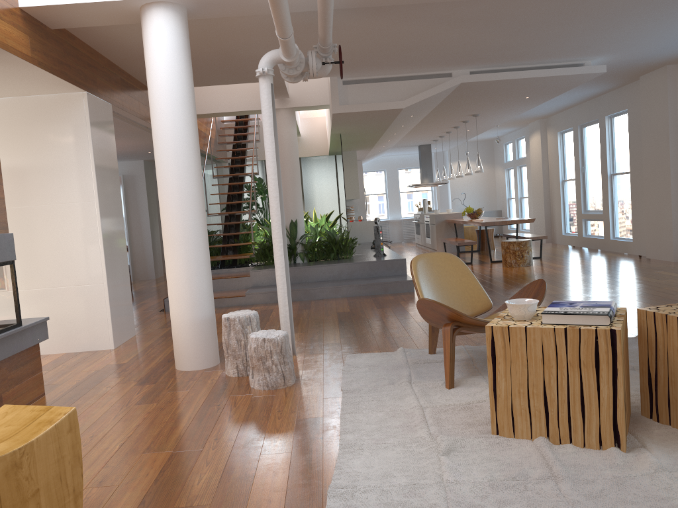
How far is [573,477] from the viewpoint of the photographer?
221cm

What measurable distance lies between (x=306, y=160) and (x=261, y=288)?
222 inches

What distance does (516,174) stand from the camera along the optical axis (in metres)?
14.9

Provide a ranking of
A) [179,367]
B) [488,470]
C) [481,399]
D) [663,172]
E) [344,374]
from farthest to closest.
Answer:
[663,172], [179,367], [344,374], [481,399], [488,470]

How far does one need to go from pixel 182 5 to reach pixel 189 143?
38.7 inches

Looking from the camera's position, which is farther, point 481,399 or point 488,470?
point 481,399

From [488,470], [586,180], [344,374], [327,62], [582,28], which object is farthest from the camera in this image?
[586,180]

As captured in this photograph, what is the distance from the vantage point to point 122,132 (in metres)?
7.92

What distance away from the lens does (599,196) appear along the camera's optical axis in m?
10.7

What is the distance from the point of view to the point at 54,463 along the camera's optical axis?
2075 millimetres

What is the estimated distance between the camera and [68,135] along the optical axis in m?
5.11

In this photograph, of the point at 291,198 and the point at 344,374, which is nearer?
the point at 344,374

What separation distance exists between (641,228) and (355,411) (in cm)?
776

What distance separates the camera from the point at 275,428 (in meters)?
2.99

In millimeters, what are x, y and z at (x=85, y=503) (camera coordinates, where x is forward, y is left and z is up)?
(2334, 1009, -994)

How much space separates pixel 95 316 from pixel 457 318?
3.38 metres

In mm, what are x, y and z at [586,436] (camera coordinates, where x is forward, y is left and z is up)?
(2469, -1040, -767)

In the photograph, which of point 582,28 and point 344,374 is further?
point 582,28

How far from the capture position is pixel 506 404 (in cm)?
262

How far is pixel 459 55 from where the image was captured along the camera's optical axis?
21.6ft

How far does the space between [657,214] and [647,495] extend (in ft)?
24.6

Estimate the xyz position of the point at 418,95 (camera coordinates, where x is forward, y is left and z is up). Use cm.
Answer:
(721, -97, 195)

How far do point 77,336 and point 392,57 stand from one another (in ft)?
14.1
